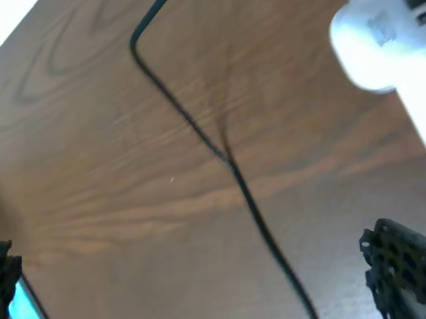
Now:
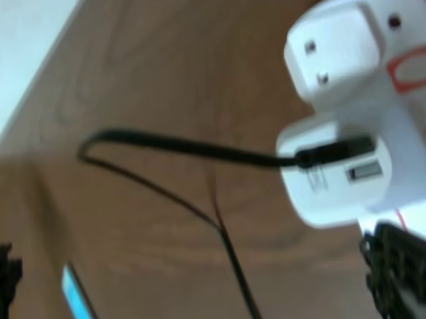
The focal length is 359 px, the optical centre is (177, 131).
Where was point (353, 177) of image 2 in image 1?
[422, 22]
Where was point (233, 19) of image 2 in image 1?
out of view
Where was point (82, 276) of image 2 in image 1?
[29, 274]
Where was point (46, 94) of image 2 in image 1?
[4, 74]
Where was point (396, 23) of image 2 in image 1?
out of view
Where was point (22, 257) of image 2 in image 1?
out of view
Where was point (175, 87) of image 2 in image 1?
[181, 34]
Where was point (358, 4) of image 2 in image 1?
out of view
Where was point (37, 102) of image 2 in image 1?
out of view
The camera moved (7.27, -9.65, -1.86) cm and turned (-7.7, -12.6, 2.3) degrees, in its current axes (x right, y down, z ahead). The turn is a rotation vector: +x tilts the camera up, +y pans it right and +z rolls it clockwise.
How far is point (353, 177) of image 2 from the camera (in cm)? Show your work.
Same point in image 1: (422, 22)
Lens distortion: small
With the camera's turn undone = (422, 22) rotated by (7.7, 12.6, -2.3) degrees = (576, -79)
Parallax in y = -79 - 177 = -256 px
Pixels from centre = -79 - 131 = -210 px
Depth = (focal length * move down - pixels from centre * move ahead) / parallax = (359 * (-9.65) - (-210) * (-1.86)) / (-256) = (-3464.35 - 390.6) / (-256) = -3854.95 / (-256) = 15.1 cm
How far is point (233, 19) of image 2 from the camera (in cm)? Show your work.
Same point in image 1: out of view, so can't triangulate
Depth by eye: about 26.6 cm
